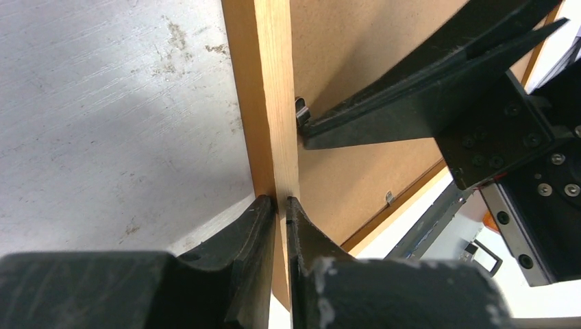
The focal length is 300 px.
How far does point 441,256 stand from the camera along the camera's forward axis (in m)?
0.64

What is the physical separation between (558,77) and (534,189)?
0.05m

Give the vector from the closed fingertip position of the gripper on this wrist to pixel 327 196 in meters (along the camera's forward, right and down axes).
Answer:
(0.053, 0.032, 0.002)

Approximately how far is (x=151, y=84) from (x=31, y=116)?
3.5 cm

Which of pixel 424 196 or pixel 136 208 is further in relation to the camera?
pixel 424 196

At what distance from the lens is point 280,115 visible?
12.1 cm

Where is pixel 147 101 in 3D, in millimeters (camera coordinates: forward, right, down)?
(103, -49, -23)

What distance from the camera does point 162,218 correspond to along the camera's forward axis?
12.8cm

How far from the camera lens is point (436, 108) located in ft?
0.45

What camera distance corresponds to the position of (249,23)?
0.328 feet

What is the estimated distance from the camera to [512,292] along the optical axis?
1.90 m

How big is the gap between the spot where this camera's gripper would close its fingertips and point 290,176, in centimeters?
1.6

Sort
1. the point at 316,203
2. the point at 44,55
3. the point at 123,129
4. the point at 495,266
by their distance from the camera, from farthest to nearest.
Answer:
the point at 495,266
the point at 316,203
the point at 123,129
the point at 44,55

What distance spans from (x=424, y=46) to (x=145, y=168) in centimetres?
12.1

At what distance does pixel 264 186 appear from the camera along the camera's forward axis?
148mm

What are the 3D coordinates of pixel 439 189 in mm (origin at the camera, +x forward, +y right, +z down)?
(402, 205, 29)

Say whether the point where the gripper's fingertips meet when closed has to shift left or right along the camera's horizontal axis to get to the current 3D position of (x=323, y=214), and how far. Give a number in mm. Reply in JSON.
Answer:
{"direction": "right", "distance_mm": 30}

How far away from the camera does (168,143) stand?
0.377ft

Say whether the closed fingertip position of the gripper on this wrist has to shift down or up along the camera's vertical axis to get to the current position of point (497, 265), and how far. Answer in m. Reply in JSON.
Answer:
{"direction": "down", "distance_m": 0.646}

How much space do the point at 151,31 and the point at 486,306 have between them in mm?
108

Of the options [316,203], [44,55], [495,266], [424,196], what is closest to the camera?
[44,55]

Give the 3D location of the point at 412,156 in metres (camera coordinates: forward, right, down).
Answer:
(0.270, 0.113, -0.011)

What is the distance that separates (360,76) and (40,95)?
145 millimetres

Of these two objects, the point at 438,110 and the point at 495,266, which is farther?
the point at 495,266

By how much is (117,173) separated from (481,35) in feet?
0.46

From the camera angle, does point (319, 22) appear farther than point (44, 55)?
Yes

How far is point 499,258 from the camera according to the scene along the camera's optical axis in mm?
2010
